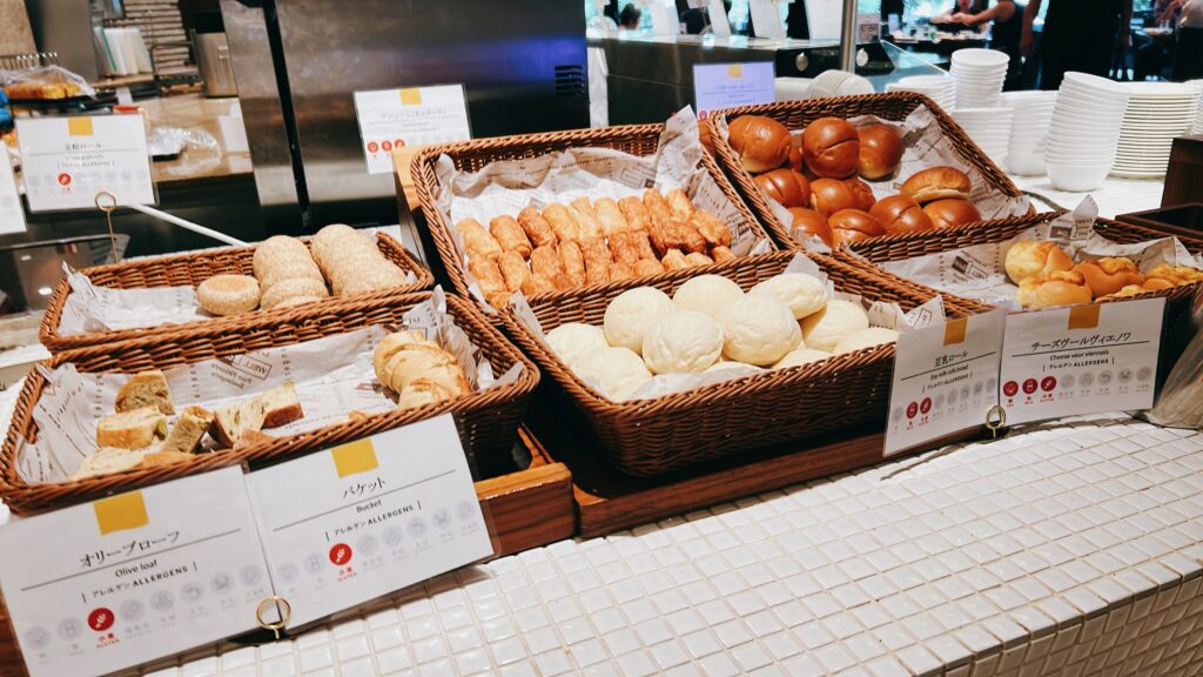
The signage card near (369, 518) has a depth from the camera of 25.8 in.
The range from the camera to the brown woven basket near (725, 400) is 28.6 in.
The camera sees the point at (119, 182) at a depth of 41.1 in.
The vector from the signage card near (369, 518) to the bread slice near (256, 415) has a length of 8.6 in.
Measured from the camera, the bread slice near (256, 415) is 32.3 in away.
